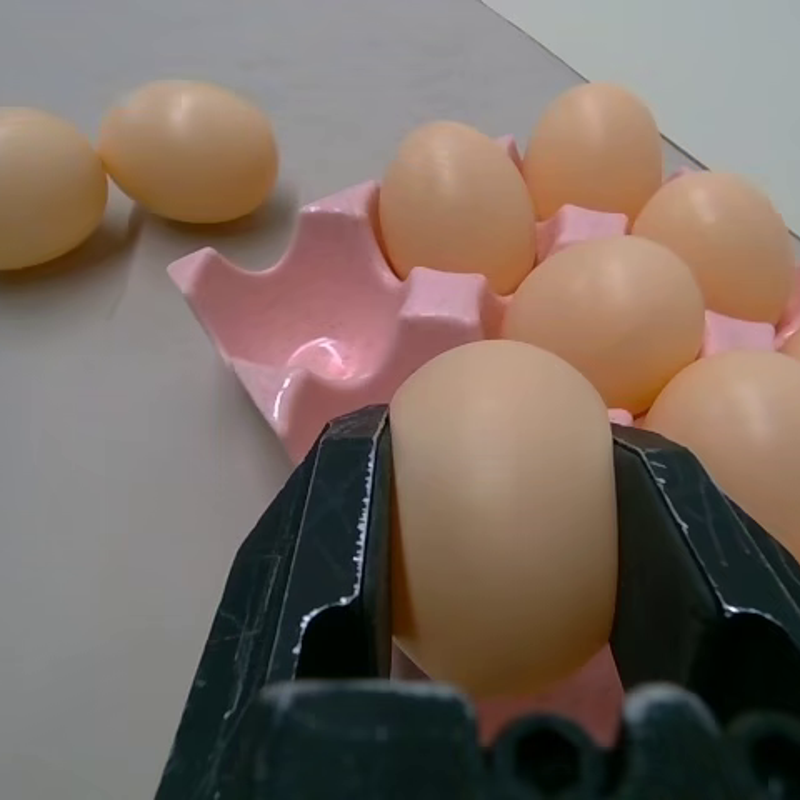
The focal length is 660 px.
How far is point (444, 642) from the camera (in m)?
0.077
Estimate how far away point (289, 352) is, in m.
0.166
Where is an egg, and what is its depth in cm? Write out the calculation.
Location: (454, 200)
Opposite edges: (381, 192), (534, 217)
Span in pixels = sqrt((534 - 381)^2 + (217 - 192)^2) = 155 px
Physical span ≈ 4.0 cm
Depth = focal length * physical span / span in pixels = 660 * 4.0 / 155 = 17.0 cm
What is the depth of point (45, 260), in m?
0.172
